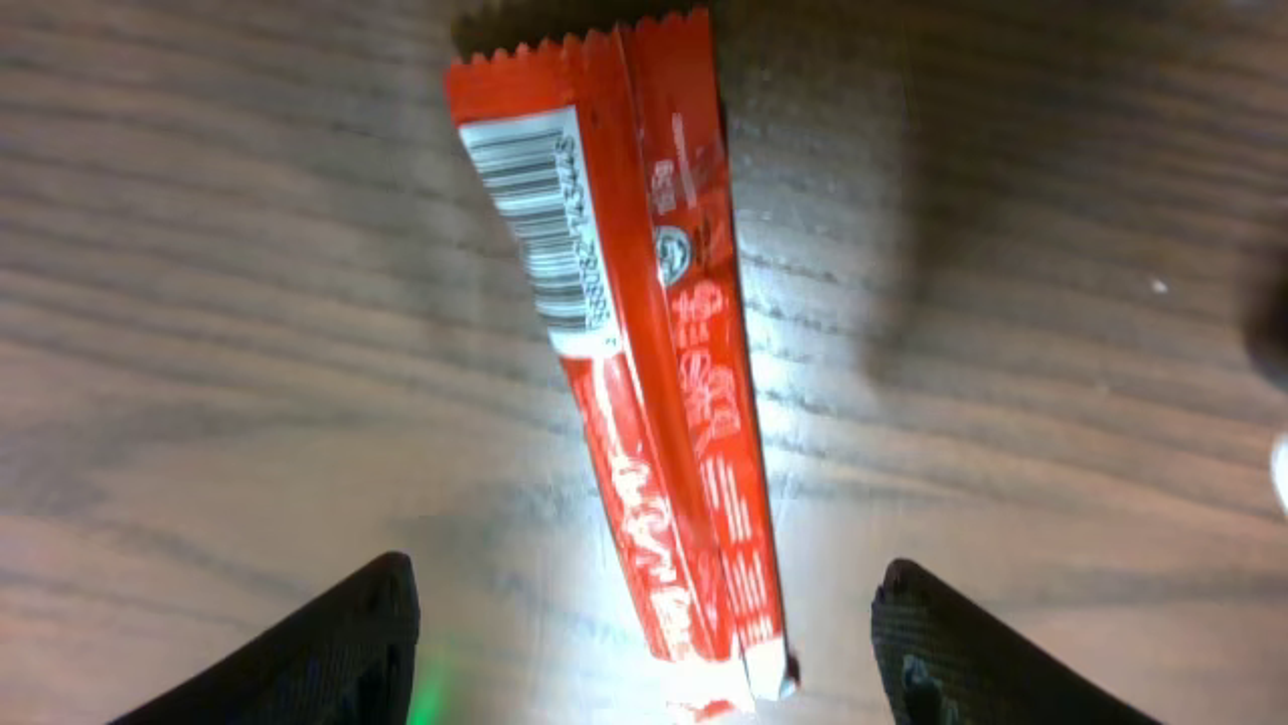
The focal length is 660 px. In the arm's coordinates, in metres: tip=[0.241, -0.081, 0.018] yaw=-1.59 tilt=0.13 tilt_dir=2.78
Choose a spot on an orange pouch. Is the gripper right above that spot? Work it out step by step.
Orange pouch: at (588, 111)
Spot straight below the gripper: (648, 504)
Offset right in the image ≈ -0.007 m
Offset up in the image ≈ 0.063 m
Image right, in the arm's axes = (cos(yaw), sin(yaw)) = (cos(-1.59), sin(-1.59)) = (-0.019, -1.000)
Image up, in the arm's axes = (-sin(yaw), cos(yaw)) = (1.000, -0.019)
Move = offset right × image right + offset up × image up = -0.007 × (-0.019, -1.000) + 0.063 × (1.000, -0.019) = (0.063, 0.006) m
New position = tip + move = (0.241, -0.081) + (0.063, 0.006) = (0.304, -0.075) m
Length of the move = √(0.063² + 0.006²) = 0.063 m
Lined up (within 0.02 m)? 0.063 ≥ 0.02, so no
